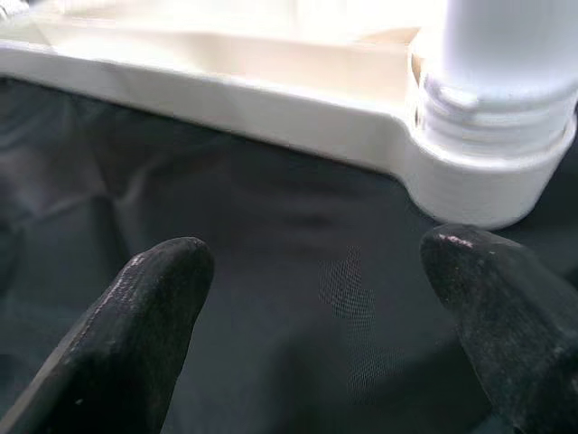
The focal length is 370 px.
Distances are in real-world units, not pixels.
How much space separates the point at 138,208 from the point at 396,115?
159 mm

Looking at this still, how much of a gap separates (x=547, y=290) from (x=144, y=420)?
7.5cm

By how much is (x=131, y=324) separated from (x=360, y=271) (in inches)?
4.60

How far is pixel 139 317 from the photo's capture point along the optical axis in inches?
2.47

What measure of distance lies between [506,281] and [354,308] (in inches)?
3.53

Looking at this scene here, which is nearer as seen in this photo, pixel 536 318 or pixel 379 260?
pixel 536 318

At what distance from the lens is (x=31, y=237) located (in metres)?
0.225

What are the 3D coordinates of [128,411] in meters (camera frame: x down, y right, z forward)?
(0.033, -0.027, 0.060)

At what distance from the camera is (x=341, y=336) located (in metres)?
0.146

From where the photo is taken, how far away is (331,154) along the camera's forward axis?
0.197 meters

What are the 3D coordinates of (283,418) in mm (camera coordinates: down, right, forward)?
(73, -3, 129)

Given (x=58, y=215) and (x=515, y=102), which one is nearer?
(x=515, y=102)

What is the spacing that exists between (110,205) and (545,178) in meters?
0.234

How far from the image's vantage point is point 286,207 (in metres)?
0.194

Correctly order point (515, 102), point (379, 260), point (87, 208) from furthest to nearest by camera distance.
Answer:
point (87, 208) > point (379, 260) > point (515, 102)

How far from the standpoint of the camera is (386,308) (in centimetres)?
14.9

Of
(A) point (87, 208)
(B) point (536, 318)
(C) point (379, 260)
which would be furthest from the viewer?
(A) point (87, 208)

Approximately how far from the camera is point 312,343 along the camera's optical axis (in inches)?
5.73

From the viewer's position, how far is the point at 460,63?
12.3cm

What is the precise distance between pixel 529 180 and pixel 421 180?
0.130ft

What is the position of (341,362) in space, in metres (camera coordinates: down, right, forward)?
(0.057, 0.020, 0.139)

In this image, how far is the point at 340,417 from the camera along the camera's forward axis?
0.127 m

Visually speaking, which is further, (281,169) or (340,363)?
(281,169)
